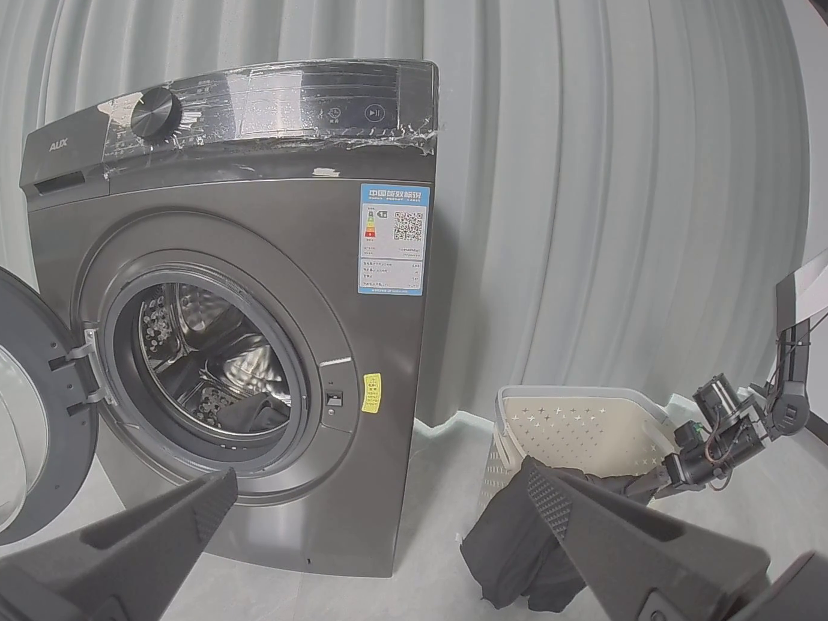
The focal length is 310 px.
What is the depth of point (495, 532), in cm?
44.4
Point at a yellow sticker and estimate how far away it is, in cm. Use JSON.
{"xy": [373, 390], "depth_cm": 36.1}
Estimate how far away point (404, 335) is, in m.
0.337
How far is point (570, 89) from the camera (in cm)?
69.5
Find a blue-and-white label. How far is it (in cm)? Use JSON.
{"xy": [394, 241], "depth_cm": 30.3}
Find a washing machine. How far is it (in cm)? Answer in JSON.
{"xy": [268, 528], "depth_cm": 46.5}
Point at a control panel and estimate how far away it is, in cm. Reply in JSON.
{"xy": [306, 110], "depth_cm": 25.9}
